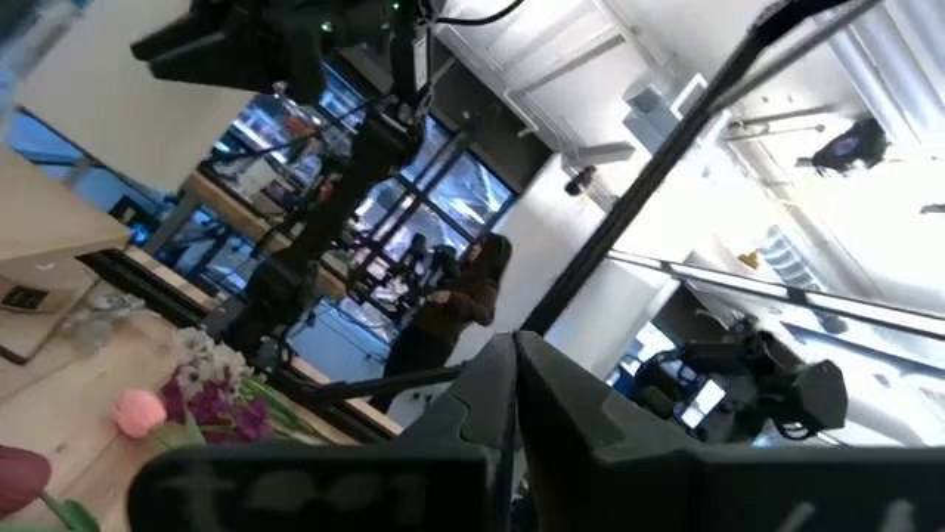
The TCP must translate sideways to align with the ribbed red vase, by 29.2 centimetres to the left.
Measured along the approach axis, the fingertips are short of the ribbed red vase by 14.1 centimetres.
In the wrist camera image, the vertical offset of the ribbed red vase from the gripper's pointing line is 17.3 centimetres down.
